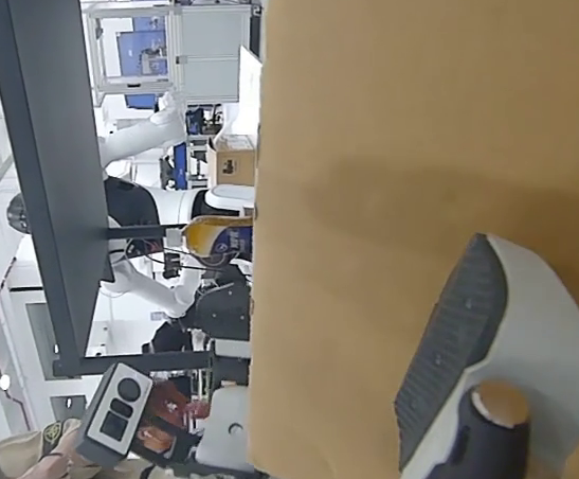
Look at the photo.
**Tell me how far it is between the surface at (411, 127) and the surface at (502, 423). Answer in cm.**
I get 7.0cm.

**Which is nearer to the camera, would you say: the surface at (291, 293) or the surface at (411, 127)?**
Closer: the surface at (411, 127)

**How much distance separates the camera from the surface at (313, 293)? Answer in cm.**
I'd estimate 15.3cm.

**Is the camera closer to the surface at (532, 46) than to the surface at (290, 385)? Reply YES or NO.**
YES

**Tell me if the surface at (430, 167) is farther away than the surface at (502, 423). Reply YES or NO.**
YES

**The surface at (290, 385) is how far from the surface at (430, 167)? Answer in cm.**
My estimate is 8.9cm.

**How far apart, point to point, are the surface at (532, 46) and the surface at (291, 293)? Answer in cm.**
Around 9.0cm.

